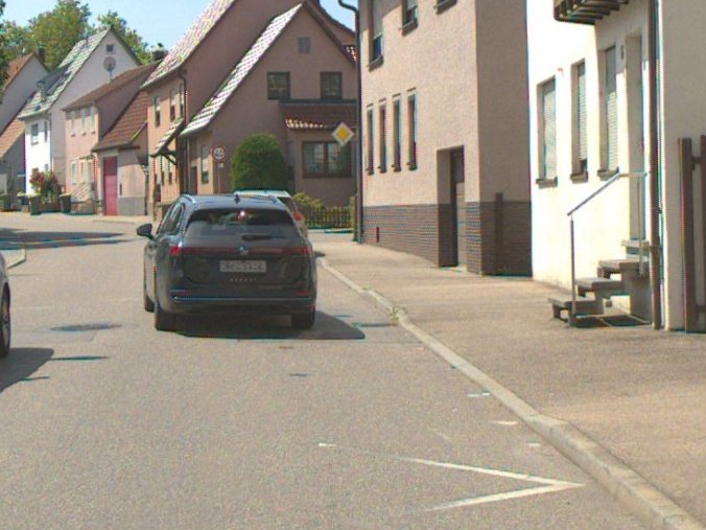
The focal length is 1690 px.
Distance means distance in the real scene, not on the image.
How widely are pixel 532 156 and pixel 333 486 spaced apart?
20.9m

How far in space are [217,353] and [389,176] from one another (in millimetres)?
22582

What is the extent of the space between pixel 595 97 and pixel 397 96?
53.0 feet

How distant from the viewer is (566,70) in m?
22.9

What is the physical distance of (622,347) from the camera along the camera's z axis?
15.5 metres

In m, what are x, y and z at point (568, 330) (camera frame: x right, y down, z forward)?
(2.17, 0.62, 17.24)

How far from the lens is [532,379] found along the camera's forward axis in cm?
1342

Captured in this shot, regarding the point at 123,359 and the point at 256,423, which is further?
the point at 123,359

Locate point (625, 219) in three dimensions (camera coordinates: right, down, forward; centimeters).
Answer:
(308, -50, 1940)

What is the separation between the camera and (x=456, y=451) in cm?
1015

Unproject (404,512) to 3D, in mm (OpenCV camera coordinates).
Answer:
(240, 1123, 8158)

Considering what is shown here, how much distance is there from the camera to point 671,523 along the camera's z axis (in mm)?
7756

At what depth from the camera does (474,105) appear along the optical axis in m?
29.7

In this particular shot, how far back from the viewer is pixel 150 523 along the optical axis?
25.8ft

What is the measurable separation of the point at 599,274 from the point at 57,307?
7217mm

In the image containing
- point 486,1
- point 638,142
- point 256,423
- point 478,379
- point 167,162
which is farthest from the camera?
point 167,162

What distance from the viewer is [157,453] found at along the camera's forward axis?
10022mm

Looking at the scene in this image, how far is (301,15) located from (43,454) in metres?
56.8

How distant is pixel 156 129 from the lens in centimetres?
7931

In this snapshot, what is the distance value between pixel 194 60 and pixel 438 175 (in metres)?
38.1

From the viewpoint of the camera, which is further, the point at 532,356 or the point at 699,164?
the point at 699,164

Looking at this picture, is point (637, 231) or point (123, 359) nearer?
point (123, 359)

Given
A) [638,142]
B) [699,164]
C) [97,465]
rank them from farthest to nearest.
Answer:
1. [638,142]
2. [699,164]
3. [97,465]
